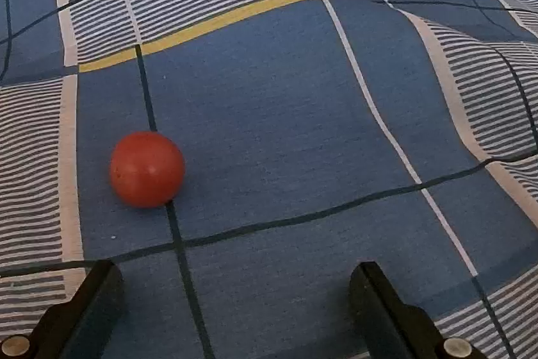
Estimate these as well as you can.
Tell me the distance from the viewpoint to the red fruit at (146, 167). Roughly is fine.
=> 13 centimeters
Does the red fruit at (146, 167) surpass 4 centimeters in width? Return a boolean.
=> false
